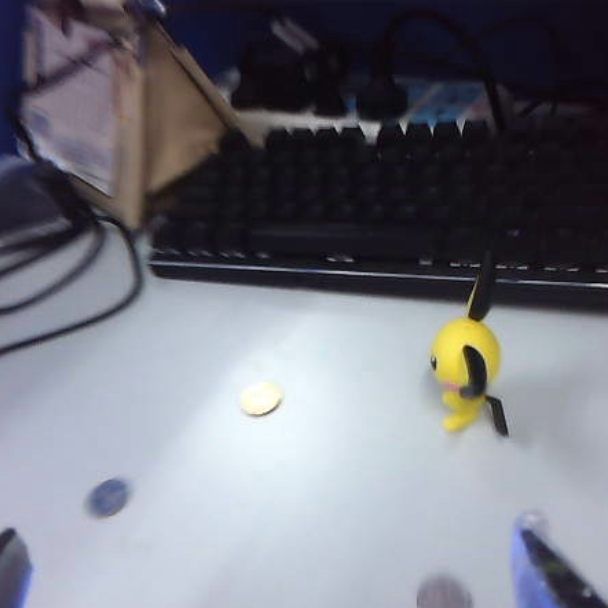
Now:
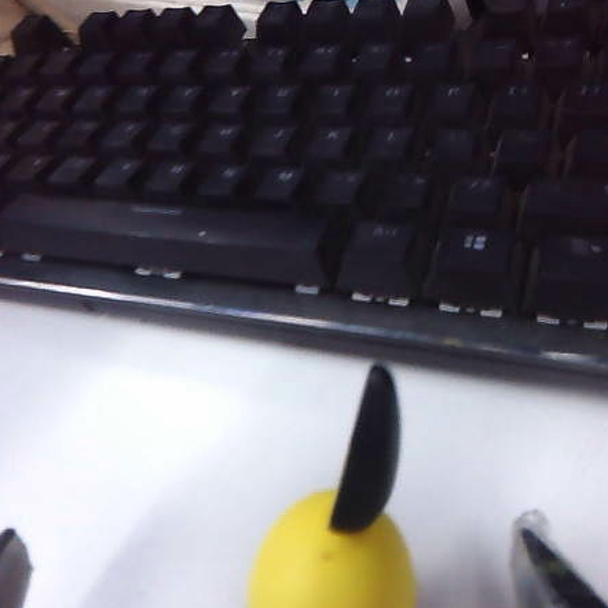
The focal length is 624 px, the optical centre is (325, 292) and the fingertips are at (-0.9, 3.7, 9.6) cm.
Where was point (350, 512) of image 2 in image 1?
[477, 310]
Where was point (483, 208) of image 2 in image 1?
[516, 218]
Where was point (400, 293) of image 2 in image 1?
[475, 261]
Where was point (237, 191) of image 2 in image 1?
[384, 216]
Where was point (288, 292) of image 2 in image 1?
[415, 264]
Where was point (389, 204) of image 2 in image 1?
[467, 218]
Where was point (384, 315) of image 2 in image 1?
[467, 272]
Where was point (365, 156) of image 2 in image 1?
[451, 198]
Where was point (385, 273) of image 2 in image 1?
[469, 248]
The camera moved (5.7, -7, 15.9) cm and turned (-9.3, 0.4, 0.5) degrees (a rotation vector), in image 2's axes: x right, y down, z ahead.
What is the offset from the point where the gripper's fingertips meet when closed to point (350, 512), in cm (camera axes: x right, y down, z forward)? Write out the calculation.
In image 1: (477, 310)
Lens distortion: small
Without the rotation = (477, 310) rotated by (9.3, -0.4, -0.5) degrees = (473, 207)
Parallax in y = 207 - 512 = -305 px
Pixels from centre = 207 - 292 = -85 px
Depth = (focal length * move down - pixels from centre * move ahead) / parallax = (624 * (-7) - (-85) * 15.9) / (-305) = (-4368 - (-1351.5)) / (-305) = -3016.5 / (-305) = 9.9 cm
Right of the camera = (x - centre x) * depth / focal length = (350 - 325) * 9.9 / 624 = 0.4 cm
Down from the camera = (y - centre y) * depth / focal length = (512 - 292) * 9.9 / 624 = 3.5 cm
Offset = (right, down, depth) - fingertips = (0.4, 3.5, 9.9) - (-0.9, 3.7, 9.6) = (1.3, -0.2, 0.3) cm
Would closing now pinch that exact spot? yes
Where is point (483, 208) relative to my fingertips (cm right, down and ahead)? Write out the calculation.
In image 1: (516, 218)
Lens distortion: small
Without the rotation = (516, 218) rotated by (9.3, -0.4, -0.5) degrees = (516, 111)
Parallax in y = 111 - 208 = -97 px
Pixels from centre = 111 - 292 = -181 px
Depth = (focal length * move down - pixels from centre * move ahead) / parallax = (624 * (-7) - (-181) * 15.9) / (-97) = (-4368 - (-2877.9)) / (-97) = -1490.1 / (-97) = 15.4 cm
Right of the camera = (x - centre x) * depth / focal length = (483 - 325) * 15.4 / 624 = 3.9 cm
Down from the camera = (y - centre y) * depth / focal length = (208 - 292) * 15.4 / 624 = -2.1 cm
Offset = (right, down, depth) - fingertips = (3.9, -2.1, 15.4) - (-0.9, 3.7, 9.6) = (4.8, -5.8, 5.8) cm
Would closing now pinch that exact spot? no
